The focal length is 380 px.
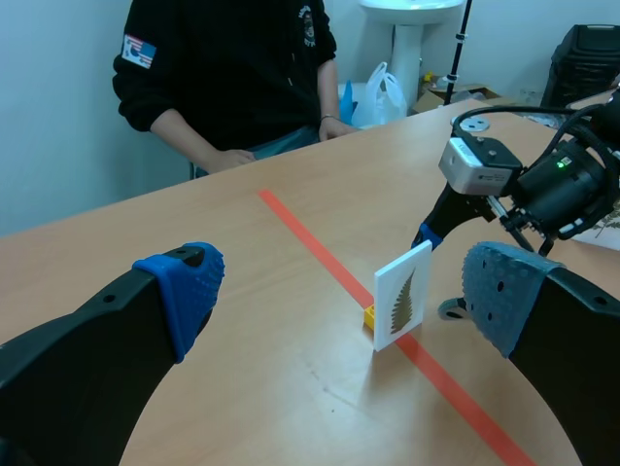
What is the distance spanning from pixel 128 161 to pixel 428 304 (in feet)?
2.876

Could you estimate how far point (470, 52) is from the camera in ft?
7.828

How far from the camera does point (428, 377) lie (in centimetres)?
35.0

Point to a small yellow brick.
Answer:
(370, 313)

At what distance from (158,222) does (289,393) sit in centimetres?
32.8

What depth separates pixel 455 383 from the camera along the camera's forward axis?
0.345 meters

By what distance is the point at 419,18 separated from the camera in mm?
2230

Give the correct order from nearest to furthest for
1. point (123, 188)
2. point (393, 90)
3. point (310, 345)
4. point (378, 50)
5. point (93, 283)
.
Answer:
1. point (310, 345)
2. point (93, 283)
3. point (123, 188)
4. point (393, 90)
5. point (378, 50)

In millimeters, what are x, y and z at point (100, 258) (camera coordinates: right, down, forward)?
(-270, 33, 492)

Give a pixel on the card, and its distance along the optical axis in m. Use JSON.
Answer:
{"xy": [402, 306], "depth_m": 0.356}

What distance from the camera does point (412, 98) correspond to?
8.442 ft

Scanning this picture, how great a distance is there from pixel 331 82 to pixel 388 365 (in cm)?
91.2

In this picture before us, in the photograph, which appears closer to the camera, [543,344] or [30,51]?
[543,344]

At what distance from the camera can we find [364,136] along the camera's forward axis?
753mm

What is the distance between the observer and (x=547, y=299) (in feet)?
0.310

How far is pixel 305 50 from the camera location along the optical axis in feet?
3.156

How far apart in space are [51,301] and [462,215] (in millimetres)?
463

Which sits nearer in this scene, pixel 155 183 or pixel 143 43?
pixel 143 43

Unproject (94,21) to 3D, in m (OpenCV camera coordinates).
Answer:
(-0.452, -0.443, 0.807)
